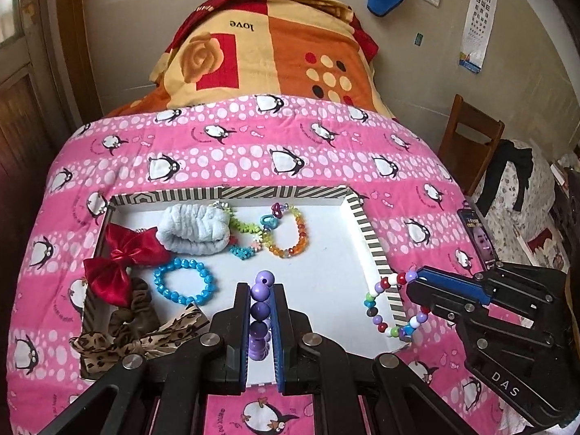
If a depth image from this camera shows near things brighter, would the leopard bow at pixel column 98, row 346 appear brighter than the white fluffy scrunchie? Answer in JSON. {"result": "yes"}
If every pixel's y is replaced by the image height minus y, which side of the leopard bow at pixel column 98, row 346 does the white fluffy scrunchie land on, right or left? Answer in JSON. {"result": "right"}
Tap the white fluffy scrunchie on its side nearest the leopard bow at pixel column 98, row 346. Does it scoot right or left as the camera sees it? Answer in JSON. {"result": "right"}
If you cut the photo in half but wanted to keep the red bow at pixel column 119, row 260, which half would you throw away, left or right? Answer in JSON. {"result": "right"}
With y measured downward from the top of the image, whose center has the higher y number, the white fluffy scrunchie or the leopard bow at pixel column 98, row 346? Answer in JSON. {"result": "the leopard bow"}
